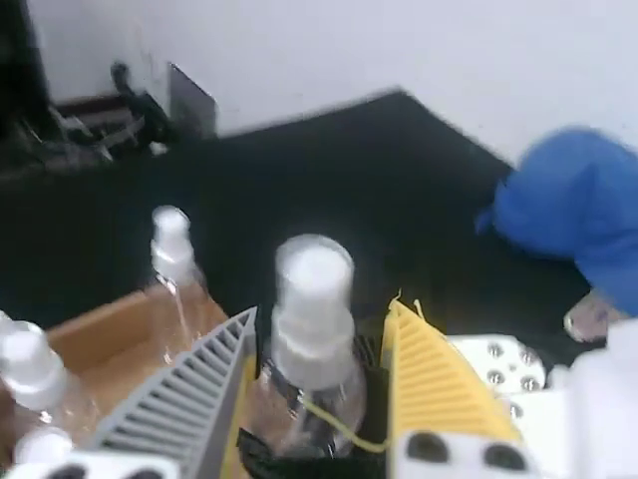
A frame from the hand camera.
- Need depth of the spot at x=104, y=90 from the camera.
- 201.5 cm
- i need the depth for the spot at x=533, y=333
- 44.7 cm
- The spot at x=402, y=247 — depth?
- 50.2 cm
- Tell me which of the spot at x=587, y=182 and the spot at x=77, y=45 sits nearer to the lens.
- The spot at x=587, y=182
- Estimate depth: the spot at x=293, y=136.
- 62.6 cm
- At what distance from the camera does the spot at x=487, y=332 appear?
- 43.9 cm
